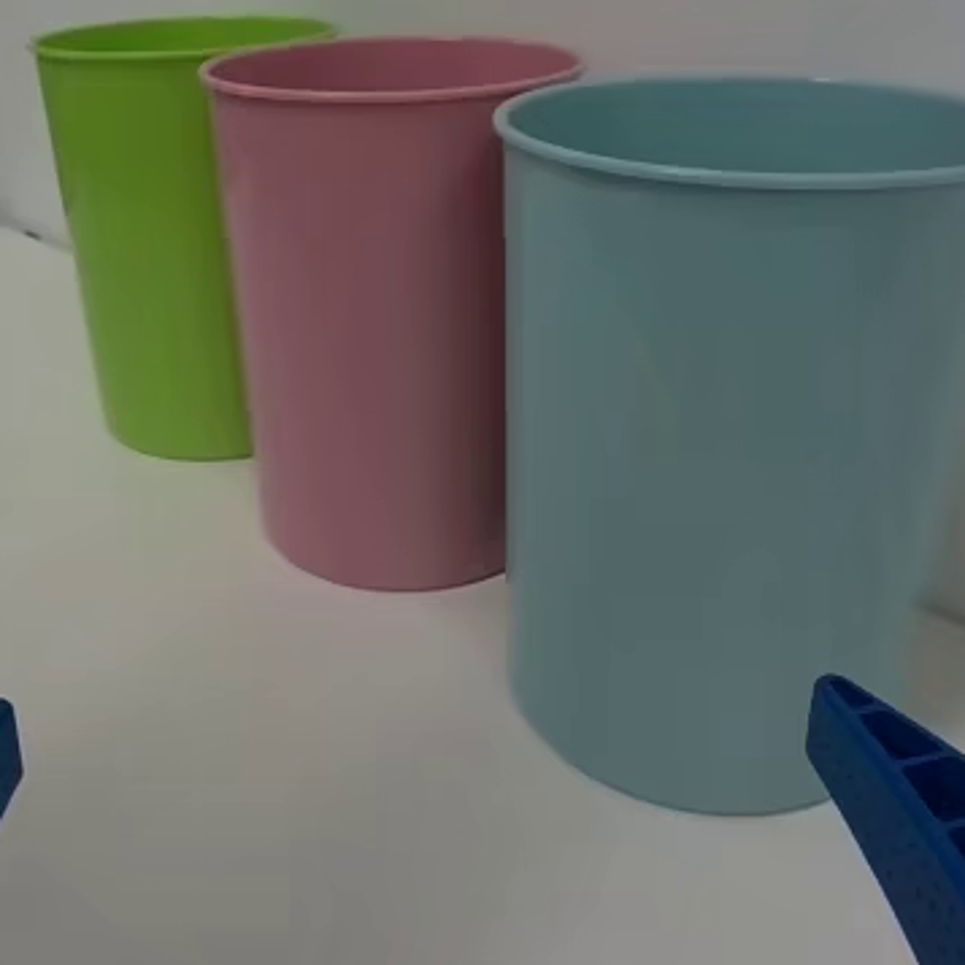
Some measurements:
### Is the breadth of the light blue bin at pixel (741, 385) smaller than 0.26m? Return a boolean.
true

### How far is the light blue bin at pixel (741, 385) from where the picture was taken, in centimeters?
29.4cm

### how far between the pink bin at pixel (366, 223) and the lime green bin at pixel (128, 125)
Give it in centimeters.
16.9cm

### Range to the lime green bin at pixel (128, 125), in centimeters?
51.1cm

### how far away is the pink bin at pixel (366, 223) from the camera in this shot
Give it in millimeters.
410mm

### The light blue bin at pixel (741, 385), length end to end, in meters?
0.263m

